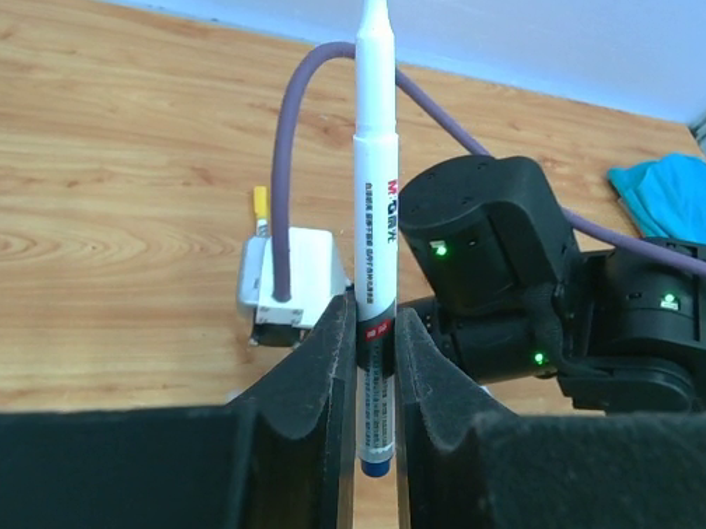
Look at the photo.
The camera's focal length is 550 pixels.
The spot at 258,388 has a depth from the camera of 90 mm.
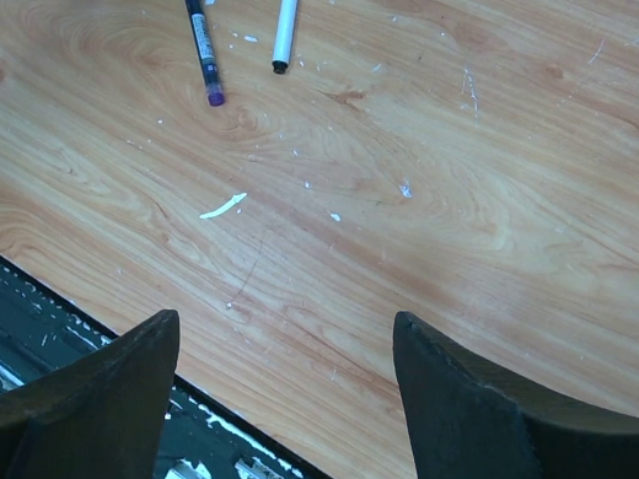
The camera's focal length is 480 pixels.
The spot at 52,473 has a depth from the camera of 66 mm.
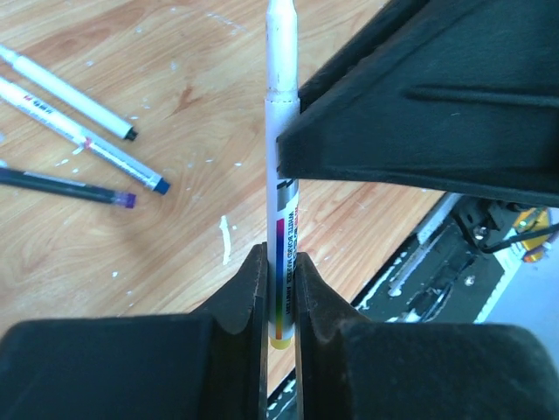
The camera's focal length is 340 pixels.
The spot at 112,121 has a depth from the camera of 205 mm.
